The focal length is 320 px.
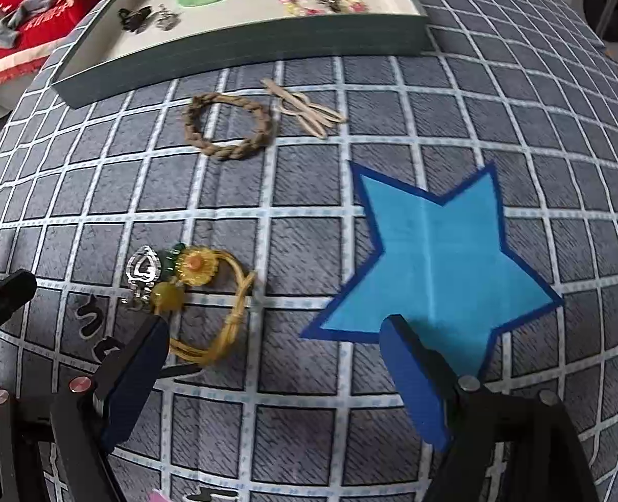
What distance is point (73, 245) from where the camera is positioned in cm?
15.3

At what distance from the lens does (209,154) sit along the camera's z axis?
0.530 ft

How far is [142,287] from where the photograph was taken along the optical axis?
13.9 centimetres

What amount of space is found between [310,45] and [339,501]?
0.845ft

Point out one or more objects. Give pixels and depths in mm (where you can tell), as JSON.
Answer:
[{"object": "clear silver charm", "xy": [143, 269]}, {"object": "yellow cord bracelet", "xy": [205, 297]}, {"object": "blue star", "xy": [434, 262], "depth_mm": 140}]

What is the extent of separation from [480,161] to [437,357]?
12.1 cm

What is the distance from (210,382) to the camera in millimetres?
127

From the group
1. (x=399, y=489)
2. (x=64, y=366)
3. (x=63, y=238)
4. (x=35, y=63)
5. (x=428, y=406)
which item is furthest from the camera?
(x=35, y=63)

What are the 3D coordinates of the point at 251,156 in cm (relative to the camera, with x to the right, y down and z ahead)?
(-3.1, -5.1, 16.3)

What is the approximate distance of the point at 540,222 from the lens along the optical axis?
142 mm

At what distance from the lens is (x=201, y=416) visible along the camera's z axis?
0.122m

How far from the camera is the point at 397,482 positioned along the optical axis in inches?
4.25

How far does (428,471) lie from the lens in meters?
0.108

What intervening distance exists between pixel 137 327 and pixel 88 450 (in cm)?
9.9

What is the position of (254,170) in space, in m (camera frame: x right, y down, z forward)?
(-0.028, -0.042, 0.160)

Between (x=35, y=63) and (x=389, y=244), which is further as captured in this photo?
(x=35, y=63)

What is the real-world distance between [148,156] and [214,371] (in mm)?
133

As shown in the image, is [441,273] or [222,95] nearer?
[441,273]
